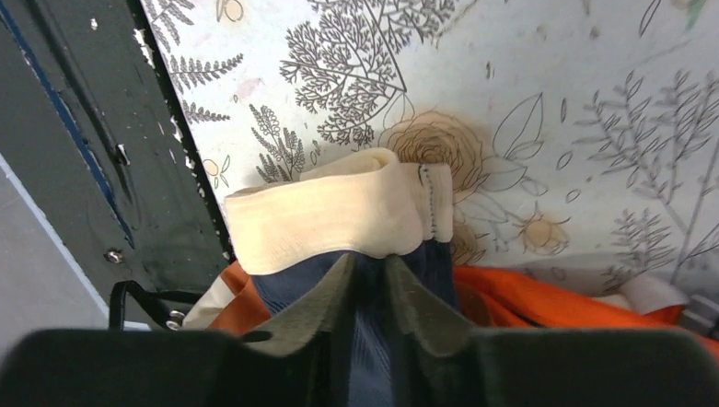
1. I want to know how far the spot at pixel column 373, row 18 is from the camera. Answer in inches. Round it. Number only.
5
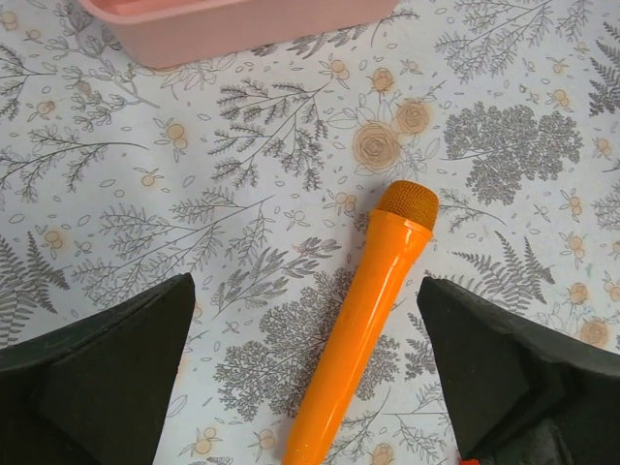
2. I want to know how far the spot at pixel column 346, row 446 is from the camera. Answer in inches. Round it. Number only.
13
